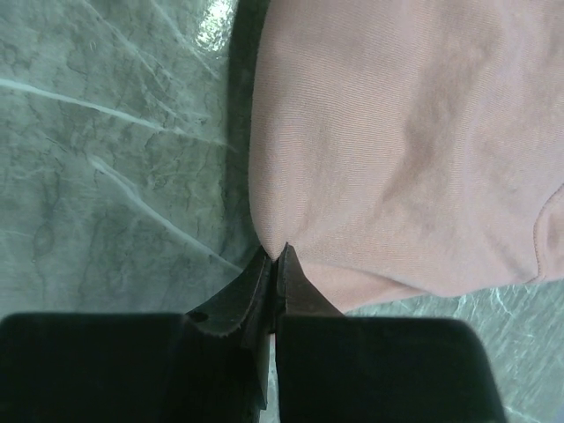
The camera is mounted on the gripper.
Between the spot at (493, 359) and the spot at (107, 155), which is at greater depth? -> That's the spot at (493, 359).
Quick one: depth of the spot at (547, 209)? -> It's roughly 0.223 meters from the lens.
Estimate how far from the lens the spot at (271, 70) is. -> Estimated at 0.121 meters.
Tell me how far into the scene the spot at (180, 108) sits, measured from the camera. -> Estimated at 0.119 meters.
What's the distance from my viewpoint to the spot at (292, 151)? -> Looks like 0.134 meters.
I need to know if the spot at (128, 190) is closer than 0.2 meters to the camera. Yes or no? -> Yes
